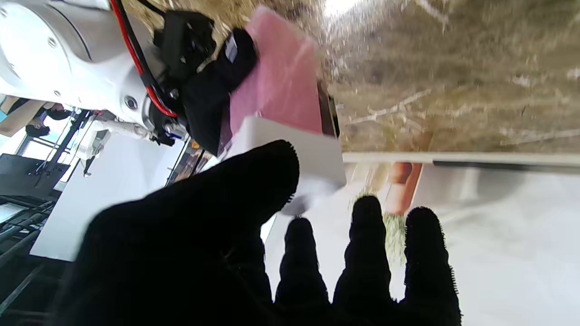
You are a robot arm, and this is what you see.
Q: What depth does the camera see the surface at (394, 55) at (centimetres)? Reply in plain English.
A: The distance between the lens and the surface at (394, 55) is 31.6 centimetres.
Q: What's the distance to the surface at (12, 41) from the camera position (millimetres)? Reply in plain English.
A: In camera coordinates, the surface at (12, 41) has a depth of 191 millimetres.
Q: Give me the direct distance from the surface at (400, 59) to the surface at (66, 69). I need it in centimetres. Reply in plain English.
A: The Euclidean distance from the surface at (400, 59) to the surface at (66, 69) measures 35.0 centimetres.
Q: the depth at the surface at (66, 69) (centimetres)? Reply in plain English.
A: Measured from the camera, the surface at (66, 69) is 19.9 centimetres away.
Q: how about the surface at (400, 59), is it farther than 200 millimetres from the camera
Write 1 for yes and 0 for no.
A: 1
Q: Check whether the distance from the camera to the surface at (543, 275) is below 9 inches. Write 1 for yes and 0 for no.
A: 0
